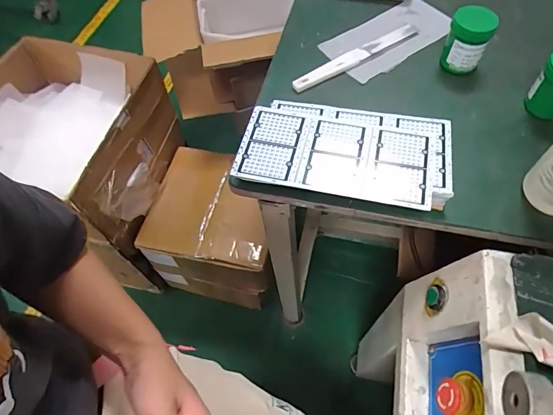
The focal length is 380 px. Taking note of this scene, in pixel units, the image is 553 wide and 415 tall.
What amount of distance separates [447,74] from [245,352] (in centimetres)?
87.5

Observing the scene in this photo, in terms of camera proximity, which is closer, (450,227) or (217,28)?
(450,227)

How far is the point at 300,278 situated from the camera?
41.40 inches

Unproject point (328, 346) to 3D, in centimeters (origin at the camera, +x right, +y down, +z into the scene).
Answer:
(14.9, 39.2, 105.6)

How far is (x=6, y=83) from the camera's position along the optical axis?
3.160 feet

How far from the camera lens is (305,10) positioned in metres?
0.701

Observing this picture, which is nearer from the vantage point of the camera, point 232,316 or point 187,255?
point 187,255

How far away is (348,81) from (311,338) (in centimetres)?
75.3

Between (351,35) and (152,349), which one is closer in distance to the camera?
(152,349)

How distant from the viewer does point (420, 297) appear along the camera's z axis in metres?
0.520

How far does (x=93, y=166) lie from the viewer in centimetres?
77.4

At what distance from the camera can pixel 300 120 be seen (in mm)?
512

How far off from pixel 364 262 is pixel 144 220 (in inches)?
26.54

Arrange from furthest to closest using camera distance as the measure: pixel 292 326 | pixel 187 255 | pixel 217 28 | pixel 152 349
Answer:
pixel 217 28, pixel 292 326, pixel 187 255, pixel 152 349

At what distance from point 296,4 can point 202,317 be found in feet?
2.813

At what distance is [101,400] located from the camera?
0.455 metres

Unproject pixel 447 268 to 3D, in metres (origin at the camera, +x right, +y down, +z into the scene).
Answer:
(0.224, 0.080, 0.481)

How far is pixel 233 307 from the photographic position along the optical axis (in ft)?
3.763

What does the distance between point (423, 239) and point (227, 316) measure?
616 mm

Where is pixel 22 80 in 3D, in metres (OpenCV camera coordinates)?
(-0.653, -0.327, 1.015)

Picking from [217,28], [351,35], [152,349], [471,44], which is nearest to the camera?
[152,349]

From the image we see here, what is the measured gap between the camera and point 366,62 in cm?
62.1

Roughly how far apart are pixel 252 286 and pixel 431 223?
636 millimetres
